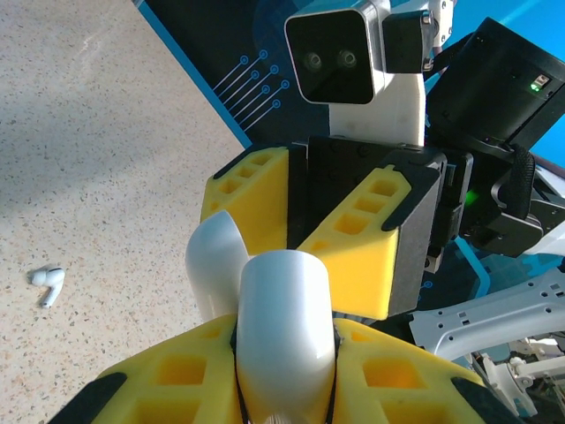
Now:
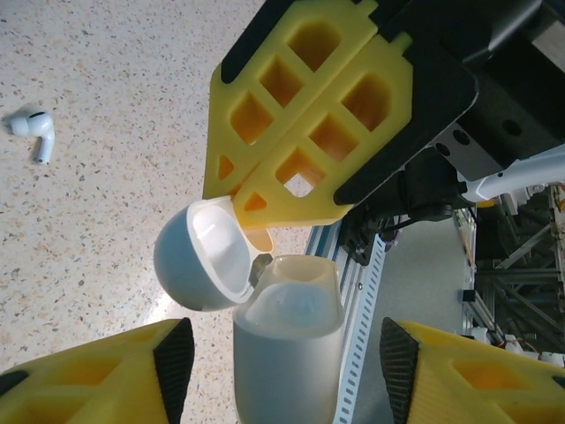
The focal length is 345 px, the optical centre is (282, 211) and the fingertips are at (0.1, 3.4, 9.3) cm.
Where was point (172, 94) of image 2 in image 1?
[159, 268]
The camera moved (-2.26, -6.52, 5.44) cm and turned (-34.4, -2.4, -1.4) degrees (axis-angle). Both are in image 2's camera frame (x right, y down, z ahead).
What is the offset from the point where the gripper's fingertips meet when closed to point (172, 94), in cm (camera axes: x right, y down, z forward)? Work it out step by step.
In image 1: (159, 268)
Lens distortion: small
Without the rotation = (159, 268) rotated by (34.4, 2.4, 1.4) degrees = (166, 47)
Shift in y = 47 − 94 = -47 px
Pixels from centre = 47 − 211 = -164 px
Depth = (focal length × move down − pixels from centre × move ahead) / shift = (345 × (-6.52) − (-164) × 5.44) / (-47) = (-2249.4 − (-892.16)) / (-47) = -1357.24 / (-47) = 28.9 cm
Right of the camera = (x − centre x) × depth / focal length = (172 − 282) × 28.9 / 345 = -9.2 cm
Down from the camera = (y − centre y) × depth / focal length = (94 − 211) × 28.9 / 345 = -9.8 cm
Offset = (right, down, depth) − fingertips = (-9.2, -9.8, 28.9) − (0.1, 3.4, 9.3) = (-9.3, -13.2, 19.6) cm
If I closed now, would that point be between the fingertips? no
